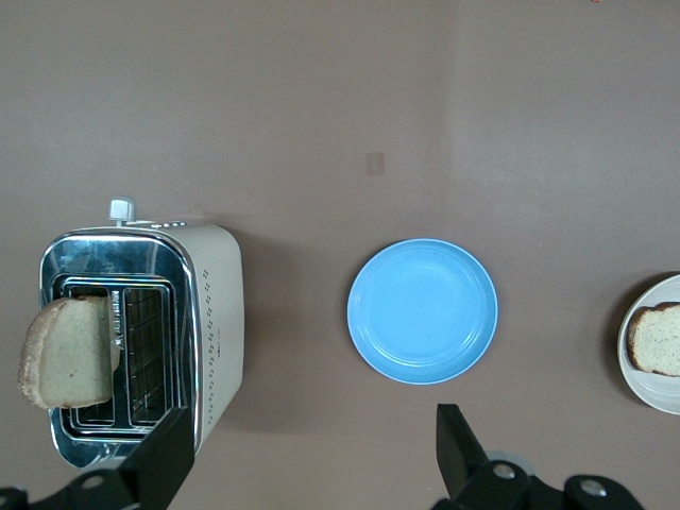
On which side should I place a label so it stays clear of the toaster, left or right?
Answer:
right
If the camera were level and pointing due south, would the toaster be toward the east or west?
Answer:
east
